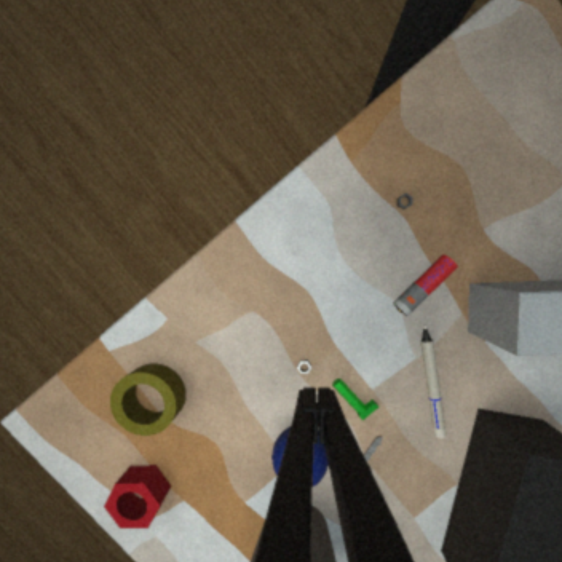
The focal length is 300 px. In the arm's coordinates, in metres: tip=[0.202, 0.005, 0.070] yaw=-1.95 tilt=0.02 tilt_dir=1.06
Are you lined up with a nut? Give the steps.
Nut: at (131, 503)
Spot straight below the gripper: (313, 355)
Error right in the image ≈ -0.147 m
Error up in the image ≈ -0.124 m
Image right, in the arm's axes = (cos(yaw), sin(yaw)) = (cos(-1.95), sin(-1.95)) = (-0.370, -0.929)
Image up, in the arm's axes = (-sin(yaw), cos(yaw)) = (0.929, -0.370)
Move = error right · image right + error up · image up = -0.147 · (-0.370, -0.929) + (-0.124) · (0.929, -0.370) = (-0.061, 0.182) m
Goal = tip + move = (0.202, 0.005) + (-0.061, 0.182) = (0.141, 0.187) m
Distance to move = √((-0.061)² + 0.182²) = 0.192 m
Lined up (within 0.02 m)? 0.192 ≥ 0.02, so no
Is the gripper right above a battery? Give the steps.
Battery: at (425, 284)
Spot straight below the gripper: (313, 355)
Error right in the image ≈ 0.078 m
Error up in the image ≈ 0.057 m
Image right, in the arm's axes = (cos(yaw), sin(yaw)) = (cos(-1.95), sin(-1.95)) = (-0.370, -0.929)
Image up, in the arm's axes = (-sin(yaw), cos(yaw)) = (0.929, -0.370)
Move = error right · image right + error up · image up = 0.078 · (-0.370, -0.929) + 0.057 · (0.929, -0.370) = (0.024, -0.094) m
Goal = tip + move = (0.202, 0.005) + (0.024, -0.094) = (0.226, -0.089) m
Distance to move = √(0.024² + (-0.094)²) = 0.097 m
Lined up (within 0.02 m)? 0.097 ≥ 0.02, so no
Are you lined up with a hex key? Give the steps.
Hex key: at (353, 399)
Spot straight below the gripper: (313, 355)
Error right in the image ≈ 0.031 m
Error up in the image ≈ -0.033 m
Image right, in the arm's axes = (cos(yaw), sin(yaw)) = (cos(-1.95), sin(-1.95)) = (-0.370, -0.929)
Image up, in the arm's axes = (-sin(yaw), cos(yaw)) = (0.929, -0.370)
Move = error right · image right + error up · image up = 0.031 · (-0.370, -0.929) + (-0.033) · (0.929, -0.370) = (-0.042, -0.017) m
Goal = tip + move = (0.202, 0.005) + (-0.042, -0.017) = (0.160, -0.012) m
Distance to move = √((-0.042)² + (-0.017)²) = 0.045 m
Lined up (within 0.02 m)? 0.045 ≥ 0.02, so no
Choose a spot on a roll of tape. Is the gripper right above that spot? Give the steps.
Roll of tape: at (136, 412)
Spot straight below the gripper: (313, 355)
Error right in the image ≈ -0.137 m
Error up in the image ≈ -0.045 m
Image right, in the arm's axes = (cos(yaw), sin(yaw)) = (cos(-1.95), sin(-1.95)) = (-0.370, -0.929)
Image up, in the arm's axes = (-sin(yaw), cos(yaw)) = (0.929, -0.370)
Move = error right · image right + error up · image up = -0.137 · (-0.370, -0.929) + (-0.045) · (0.929, -0.370) = (0.009, 0.144) m
Goal = tip + move = (0.202, 0.005) + (0.009, 0.144) = (0.211, 0.149) m
Distance to move = √(0.009² + 0.144²) = 0.144 m
Lined up (within 0.02 m)? 0.144 ≥ 0.02, so no
